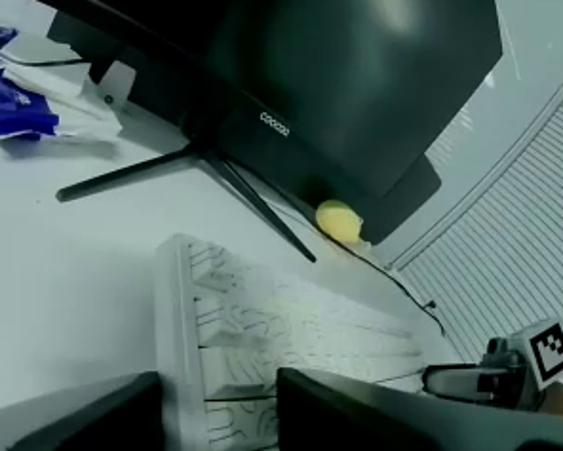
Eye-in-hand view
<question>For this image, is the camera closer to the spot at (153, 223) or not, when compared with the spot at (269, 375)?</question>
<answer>no</answer>
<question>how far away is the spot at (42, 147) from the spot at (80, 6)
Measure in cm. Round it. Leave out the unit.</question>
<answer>11</answer>
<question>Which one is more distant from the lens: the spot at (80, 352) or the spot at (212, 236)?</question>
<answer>spot at (212, 236)</answer>
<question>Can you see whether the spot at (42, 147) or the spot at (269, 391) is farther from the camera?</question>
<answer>spot at (42, 147)</answer>
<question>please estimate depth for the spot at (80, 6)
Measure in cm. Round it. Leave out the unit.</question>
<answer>13</answer>
